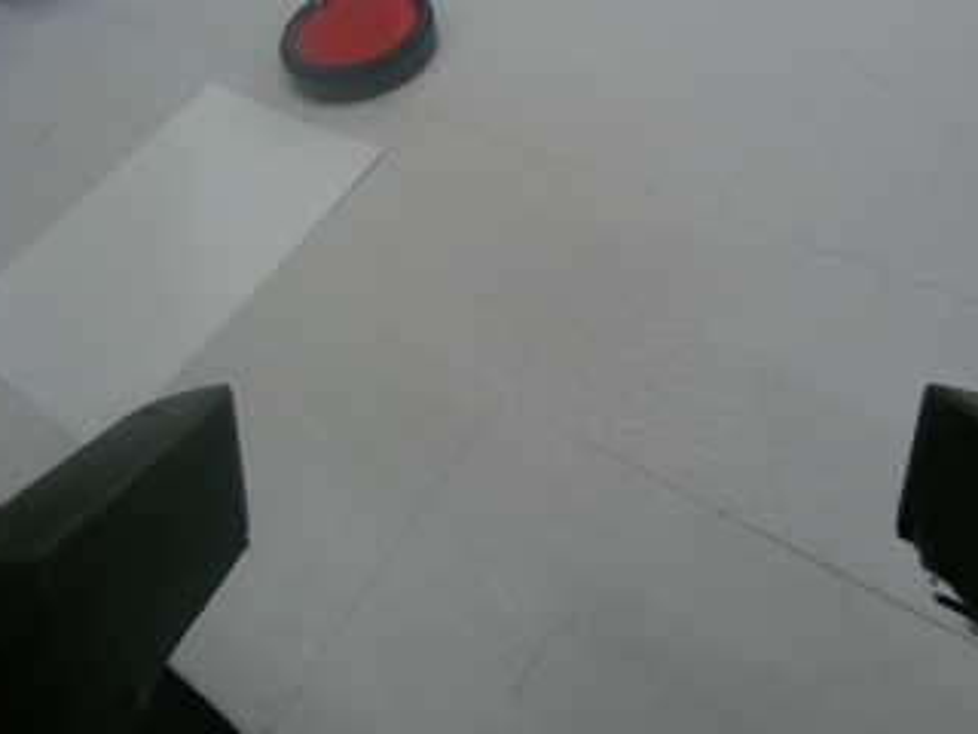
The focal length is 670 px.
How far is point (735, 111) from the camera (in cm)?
24.1
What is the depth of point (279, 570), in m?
0.181
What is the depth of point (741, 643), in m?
0.154
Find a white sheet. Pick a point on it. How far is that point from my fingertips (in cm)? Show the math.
Where the fingertips would meet: pixel (561, 404), depth ≈ 11.2 cm
White sheet: pixel (111, 298), depth ≈ 24.3 cm
Forward = object depth − fingertip depth = 24.3 − 11.2 = 13.1 cm
Right of the fingertips ≈ -15.5 cm
Down from the fingertips ≈ -3.1 cm
Straight-line distance = √(forward² + right² + down²) = √(13.1² + (-15.5)² + (-3.1)²) = 20.5 cm
